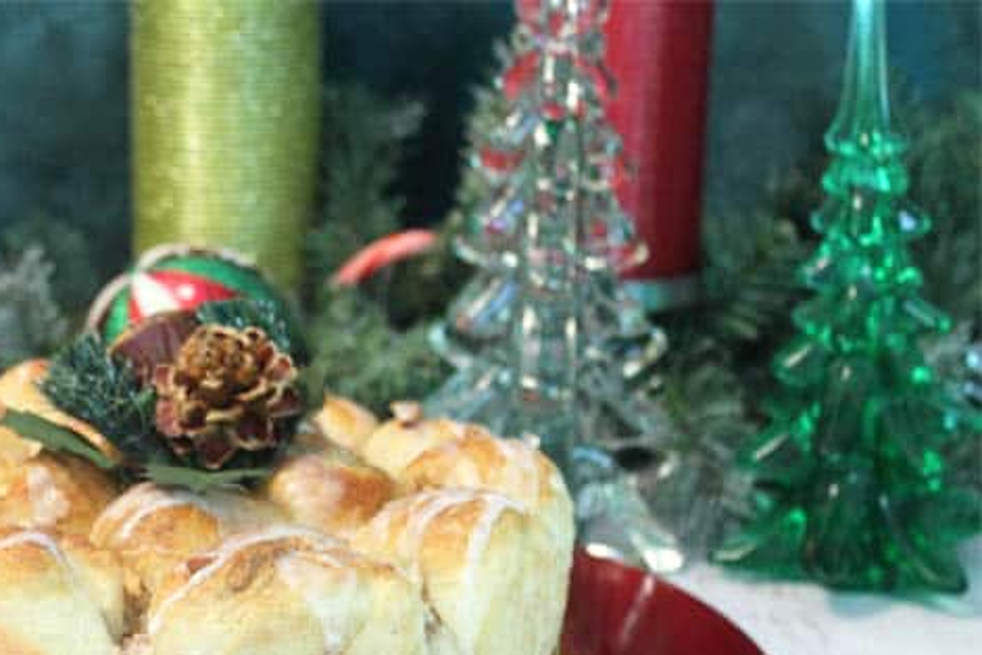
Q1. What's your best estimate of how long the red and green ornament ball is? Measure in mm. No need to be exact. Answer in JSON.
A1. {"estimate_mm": 57}

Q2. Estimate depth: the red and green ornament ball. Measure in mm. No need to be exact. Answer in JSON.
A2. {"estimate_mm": 1056}

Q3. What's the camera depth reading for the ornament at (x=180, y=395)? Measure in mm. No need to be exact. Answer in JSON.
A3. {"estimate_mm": 869}

